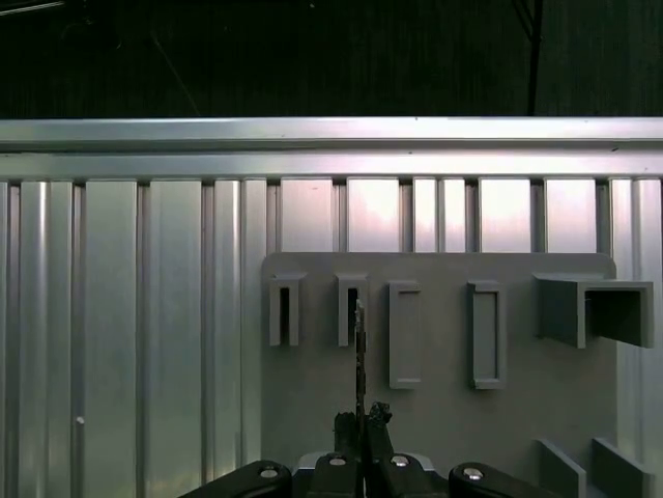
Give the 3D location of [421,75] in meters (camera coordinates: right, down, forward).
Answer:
(0.233, -0.459, 1.047)

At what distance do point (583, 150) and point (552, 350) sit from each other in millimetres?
121

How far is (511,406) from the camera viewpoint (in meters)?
0.24

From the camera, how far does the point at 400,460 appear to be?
115 mm

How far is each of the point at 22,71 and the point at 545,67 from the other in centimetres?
135.4

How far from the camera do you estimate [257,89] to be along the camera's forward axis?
104.9cm

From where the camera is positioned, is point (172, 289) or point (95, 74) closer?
point (172, 289)

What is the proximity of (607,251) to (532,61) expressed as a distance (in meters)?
0.89

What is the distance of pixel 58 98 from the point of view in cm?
105.6

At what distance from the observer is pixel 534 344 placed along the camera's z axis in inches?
9.31

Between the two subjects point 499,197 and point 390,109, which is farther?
point 390,109

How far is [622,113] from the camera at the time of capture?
104.7 cm

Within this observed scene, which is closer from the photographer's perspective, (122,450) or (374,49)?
(122,450)

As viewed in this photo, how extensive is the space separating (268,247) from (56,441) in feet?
0.56

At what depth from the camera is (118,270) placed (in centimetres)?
24.4

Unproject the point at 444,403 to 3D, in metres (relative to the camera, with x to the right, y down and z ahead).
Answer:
(0.066, 0.086, 0.236)

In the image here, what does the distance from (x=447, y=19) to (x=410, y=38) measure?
0.355 feet

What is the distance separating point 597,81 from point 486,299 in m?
1.12

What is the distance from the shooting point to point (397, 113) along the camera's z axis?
3.430 ft

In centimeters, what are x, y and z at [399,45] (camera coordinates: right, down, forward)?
(17.8, -53.8, 105.0)

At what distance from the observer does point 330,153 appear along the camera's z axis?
0.25 metres
